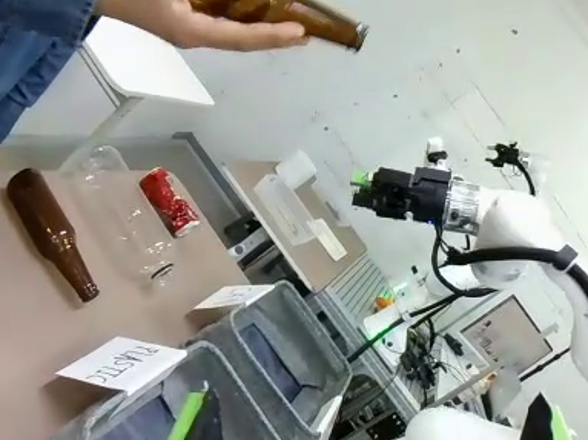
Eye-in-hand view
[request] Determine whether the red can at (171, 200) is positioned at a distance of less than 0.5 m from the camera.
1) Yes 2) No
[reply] 2
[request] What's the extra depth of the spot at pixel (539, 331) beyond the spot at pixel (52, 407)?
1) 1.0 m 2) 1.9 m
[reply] 2
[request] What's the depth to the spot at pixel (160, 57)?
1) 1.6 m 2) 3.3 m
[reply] 1
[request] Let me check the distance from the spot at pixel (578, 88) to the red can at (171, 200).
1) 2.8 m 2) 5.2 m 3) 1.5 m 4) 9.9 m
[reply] 1
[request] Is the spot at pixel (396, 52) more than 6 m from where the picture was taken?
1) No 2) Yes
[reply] 1
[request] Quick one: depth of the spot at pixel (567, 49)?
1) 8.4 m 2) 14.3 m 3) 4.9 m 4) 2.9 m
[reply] 4
